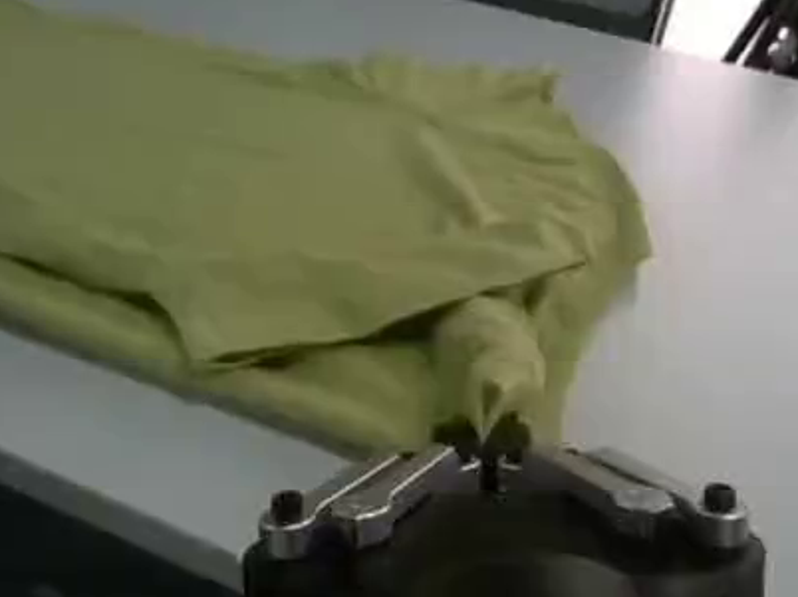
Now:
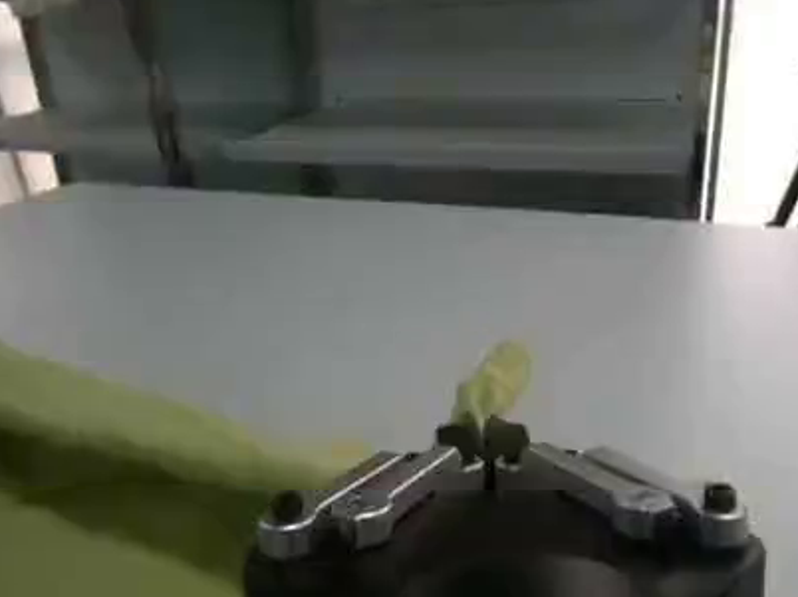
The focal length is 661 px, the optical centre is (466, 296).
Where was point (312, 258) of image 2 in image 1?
[299, 18]
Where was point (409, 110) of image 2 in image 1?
out of view
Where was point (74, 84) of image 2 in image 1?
out of view
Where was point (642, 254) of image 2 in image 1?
[603, 64]
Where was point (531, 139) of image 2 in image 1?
out of view
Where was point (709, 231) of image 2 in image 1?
[662, 56]
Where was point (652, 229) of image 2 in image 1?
[613, 46]
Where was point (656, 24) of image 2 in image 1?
out of view
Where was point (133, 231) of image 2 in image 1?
out of view
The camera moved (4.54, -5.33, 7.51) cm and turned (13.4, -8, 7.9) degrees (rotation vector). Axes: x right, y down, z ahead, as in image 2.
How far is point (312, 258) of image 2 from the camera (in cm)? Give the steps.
Same point in image 1: (299, 18)
Lens distortion: small
With the camera's turn undone = (299, 18) rotated by (-13.4, 8, -7.9) degrees = (379, 208)
Parallax in x = 379 − 312 = 67 px
Pixels from centre = 379 − 466 = -87 px
Depth = (focal length × move right − pixels from centre × move ahead) ÷ parallax = (661 × 4.54 − (-87) × 7.51) ÷ 67 = (3000.94 − (-653.37)) ÷ 67 = 3654.31 ÷ 67 = 54.5 cm
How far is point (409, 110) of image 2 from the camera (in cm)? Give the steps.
Same point in image 1: out of view, so can't triangulate
Depth ≈ 142.7 cm
